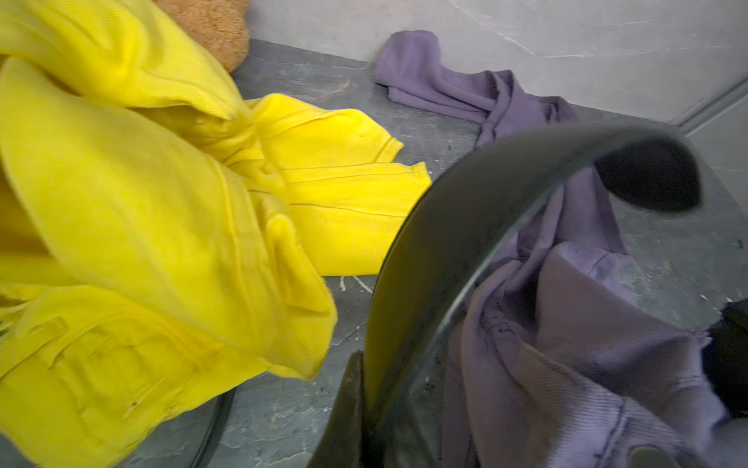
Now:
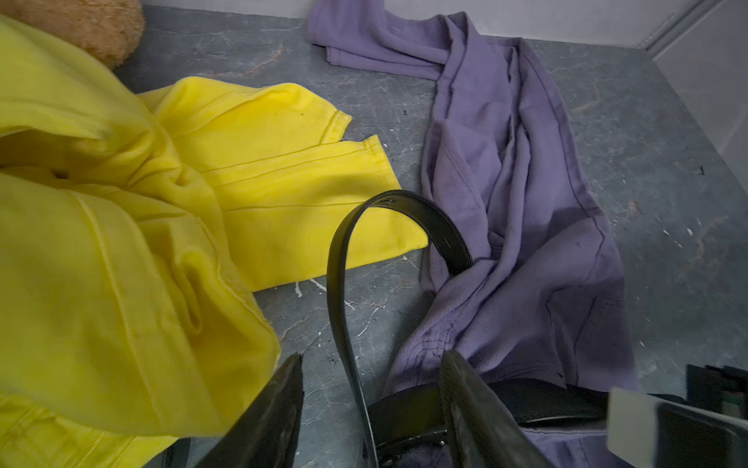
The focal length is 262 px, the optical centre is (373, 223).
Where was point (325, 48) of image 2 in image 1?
[387, 87]
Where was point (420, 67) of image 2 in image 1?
[467, 111]
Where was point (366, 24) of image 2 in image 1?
[424, 72]
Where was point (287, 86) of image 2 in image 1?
[351, 112]
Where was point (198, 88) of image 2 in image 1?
[280, 103]
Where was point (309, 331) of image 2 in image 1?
[349, 323]
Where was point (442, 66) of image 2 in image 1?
[487, 112]
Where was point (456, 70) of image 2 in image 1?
[500, 117]
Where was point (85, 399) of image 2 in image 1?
[209, 304]
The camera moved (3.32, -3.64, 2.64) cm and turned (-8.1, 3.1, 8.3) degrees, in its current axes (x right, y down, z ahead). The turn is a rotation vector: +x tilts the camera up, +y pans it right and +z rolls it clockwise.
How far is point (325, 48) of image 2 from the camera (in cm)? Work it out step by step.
Same point in image 1: (387, 87)
Lens distortion: small, but non-square pixels can throw off triangulation
Depth ≈ 39.1 cm
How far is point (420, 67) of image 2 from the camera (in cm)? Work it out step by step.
Same point in image 1: (467, 111)
Lens distortion: small, but non-square pixels can throw off triangulation
Depth ≈ 40.0 cm
